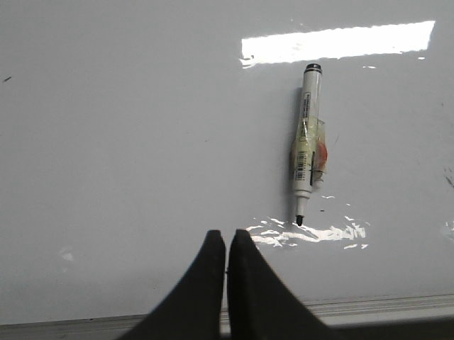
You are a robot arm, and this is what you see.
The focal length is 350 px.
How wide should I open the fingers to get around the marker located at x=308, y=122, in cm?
The marker located at x=308, y=122 is approximately 1.7 cm in width.
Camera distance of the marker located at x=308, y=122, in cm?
The z-distance from the camera to the marker located at x=308, y=122 is 28.4 cm.
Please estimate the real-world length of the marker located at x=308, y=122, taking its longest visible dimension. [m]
Lengthwise, the marker located at x=308, y=122 comes in at around 0.135 m.
